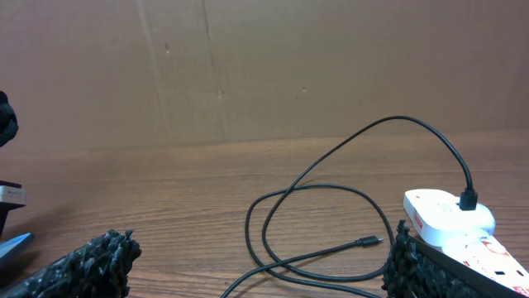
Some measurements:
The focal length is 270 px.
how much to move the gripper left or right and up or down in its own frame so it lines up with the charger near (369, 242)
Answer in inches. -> Right 5.1 in and down 6.6 in
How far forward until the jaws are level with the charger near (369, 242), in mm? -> ~176 mm
